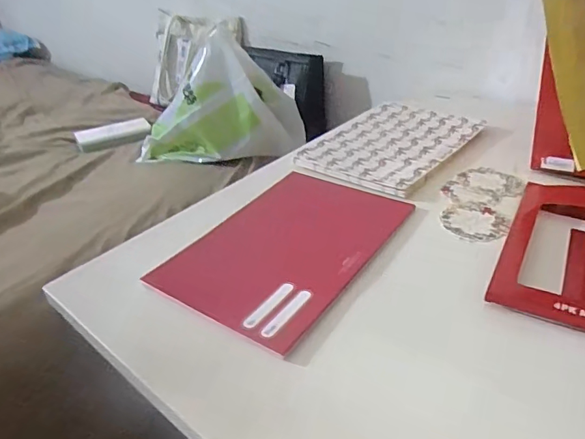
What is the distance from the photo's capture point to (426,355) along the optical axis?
14.76 inches

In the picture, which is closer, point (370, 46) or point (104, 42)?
point (370, 46)

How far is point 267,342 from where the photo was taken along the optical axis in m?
0.384

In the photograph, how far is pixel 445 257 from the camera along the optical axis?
45.9 centimetres

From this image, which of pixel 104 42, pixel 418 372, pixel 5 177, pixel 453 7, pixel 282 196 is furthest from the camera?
pixel 104 42

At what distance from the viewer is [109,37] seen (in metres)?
1.460

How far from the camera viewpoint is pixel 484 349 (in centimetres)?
37.0

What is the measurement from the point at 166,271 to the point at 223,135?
1.571ft

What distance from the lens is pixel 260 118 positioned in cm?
87.6

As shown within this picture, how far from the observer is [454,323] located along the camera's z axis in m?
0.394

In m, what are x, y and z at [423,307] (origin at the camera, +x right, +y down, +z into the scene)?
(0.115, 0.077, 0.410)

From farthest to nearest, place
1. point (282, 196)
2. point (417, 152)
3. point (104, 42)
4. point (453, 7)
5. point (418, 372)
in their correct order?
point (104, 42) > point (453, 7) > point (417, 152) > point (282, 196) > point (418, 372)

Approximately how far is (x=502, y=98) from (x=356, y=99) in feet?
1.013

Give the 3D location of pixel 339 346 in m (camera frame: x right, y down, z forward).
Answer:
(0.039, 0.105, 0.383)

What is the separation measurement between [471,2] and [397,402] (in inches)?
30.76

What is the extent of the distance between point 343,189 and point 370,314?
206mm

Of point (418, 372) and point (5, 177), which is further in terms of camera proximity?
point (5, 177)

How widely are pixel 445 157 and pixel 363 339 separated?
336 millimetres

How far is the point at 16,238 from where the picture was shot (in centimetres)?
78.6

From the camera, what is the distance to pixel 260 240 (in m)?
0.508

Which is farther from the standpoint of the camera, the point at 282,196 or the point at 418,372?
the point at 282,196

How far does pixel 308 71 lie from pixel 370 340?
0.741 m

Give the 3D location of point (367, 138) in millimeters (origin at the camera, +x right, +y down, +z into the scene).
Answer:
(112, -121, 698)
